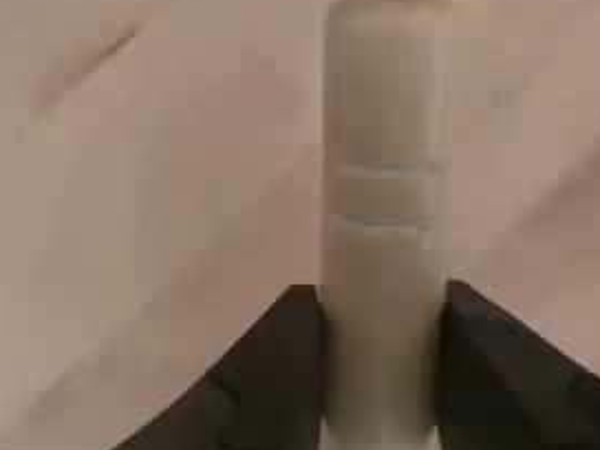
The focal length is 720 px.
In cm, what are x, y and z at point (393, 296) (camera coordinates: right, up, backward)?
(1.2, -0.9, -9.1)

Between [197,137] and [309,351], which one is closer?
[309,351]

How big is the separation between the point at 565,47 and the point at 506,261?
54 millimetres

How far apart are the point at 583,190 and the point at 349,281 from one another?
105mm

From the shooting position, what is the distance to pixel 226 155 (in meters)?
0.162

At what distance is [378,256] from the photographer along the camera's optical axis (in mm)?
90

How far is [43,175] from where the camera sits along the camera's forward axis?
158 millimetres

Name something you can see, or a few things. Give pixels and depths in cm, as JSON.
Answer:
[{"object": "pale wooden handle", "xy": [382, 168], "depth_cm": 8.7}, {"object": "table", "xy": [3, 188], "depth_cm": 15.7}]

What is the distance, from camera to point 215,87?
0.525ft

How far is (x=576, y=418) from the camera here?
2.60 inches

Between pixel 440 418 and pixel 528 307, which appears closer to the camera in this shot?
pixel 440 418

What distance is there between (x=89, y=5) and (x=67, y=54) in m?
0.012

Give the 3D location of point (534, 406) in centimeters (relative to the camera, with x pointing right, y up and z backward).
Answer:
(2.2, -1.7, -6.8)

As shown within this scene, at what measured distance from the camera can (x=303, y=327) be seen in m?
0.087

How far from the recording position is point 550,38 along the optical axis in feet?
0.552

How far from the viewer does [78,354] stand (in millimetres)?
163

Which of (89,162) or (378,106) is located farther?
(89,162)

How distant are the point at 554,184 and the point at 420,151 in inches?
3.86
